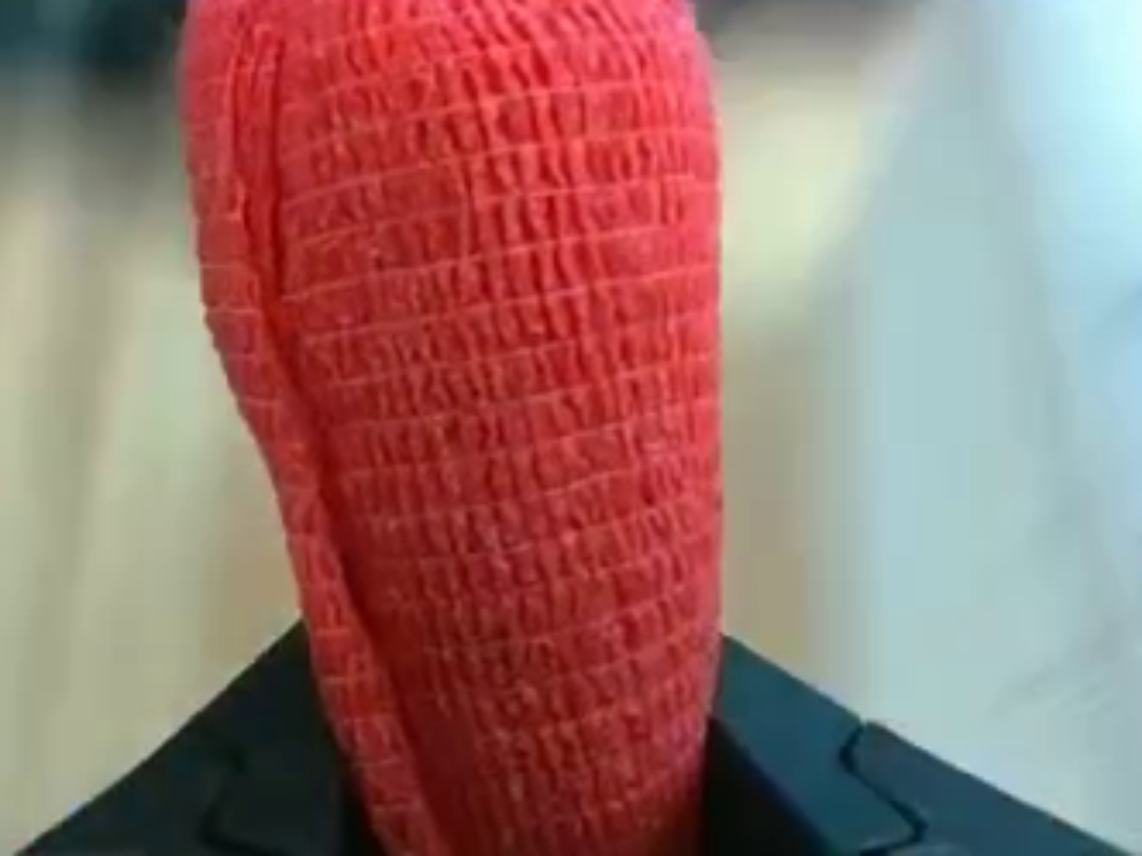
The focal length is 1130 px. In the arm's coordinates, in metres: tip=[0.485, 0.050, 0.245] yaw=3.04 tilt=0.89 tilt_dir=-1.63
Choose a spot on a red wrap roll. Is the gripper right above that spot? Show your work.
Red wrap roll: at (472, 355)
Where the gripper would land: (525, 645)
Gap right in the image: about -0.004 m
Gap up in the image: about 0.000 m
Image right, in the arm's axes = (cos(yaw), sin(yaw)) = (cos(3.04), sin(3.04)) = (-0.995, 0.101)
Image up, in the arm's axes = (-sin(yaw), cos(yaw)) = (-0.101, -0.995)
Move = gap right * image right + gap up * image up = -0.004 * (-0.995, 0.101) + 0.000 * (-0.101, -0.995) = (0.004, 0.000) m
Goal = tip + move = (0.485, 0.050) + (0.004, 0.000) = (0.489, 0.050) m
Distance to move = sqrt(0.004^2 + 0.000^2) = 0.004 m
Lined up (within 0.02 m)? 0.004 < 0.02, so yes
